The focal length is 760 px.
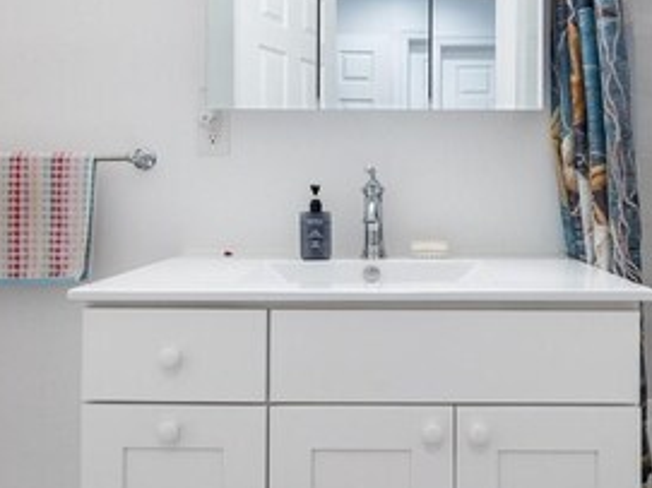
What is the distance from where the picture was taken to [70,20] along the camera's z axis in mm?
1866

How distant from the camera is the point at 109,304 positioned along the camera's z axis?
132cm

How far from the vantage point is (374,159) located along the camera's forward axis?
1.81 meters

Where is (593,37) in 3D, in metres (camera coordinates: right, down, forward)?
(0.55, -0.42, 1.47)

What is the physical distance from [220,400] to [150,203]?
72cm

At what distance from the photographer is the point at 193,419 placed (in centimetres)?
131

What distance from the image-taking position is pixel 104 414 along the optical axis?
52.1 inches

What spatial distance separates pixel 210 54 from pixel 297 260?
519 mm

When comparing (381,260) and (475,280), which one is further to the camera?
(381,260)

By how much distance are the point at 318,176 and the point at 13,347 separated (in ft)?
2.79

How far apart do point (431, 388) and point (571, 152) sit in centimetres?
64

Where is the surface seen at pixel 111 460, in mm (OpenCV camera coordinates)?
(-347, 354, 1320)

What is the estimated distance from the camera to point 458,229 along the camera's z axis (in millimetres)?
1803

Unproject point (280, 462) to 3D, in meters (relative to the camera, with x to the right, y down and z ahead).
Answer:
(-0.07, 0.36, 1.29)

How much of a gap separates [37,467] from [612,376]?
4.60ft

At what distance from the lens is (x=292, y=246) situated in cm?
185

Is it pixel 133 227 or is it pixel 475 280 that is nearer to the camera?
pixel 475 280

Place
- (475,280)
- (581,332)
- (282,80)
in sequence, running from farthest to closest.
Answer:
(282,80) > (475,280) > (581,332)

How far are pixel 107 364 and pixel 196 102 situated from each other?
0.76 m

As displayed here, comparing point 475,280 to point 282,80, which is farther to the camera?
point 282,80

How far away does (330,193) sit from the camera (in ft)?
6.02

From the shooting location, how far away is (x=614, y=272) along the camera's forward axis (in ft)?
4.70

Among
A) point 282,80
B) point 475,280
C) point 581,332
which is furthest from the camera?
point 282,80
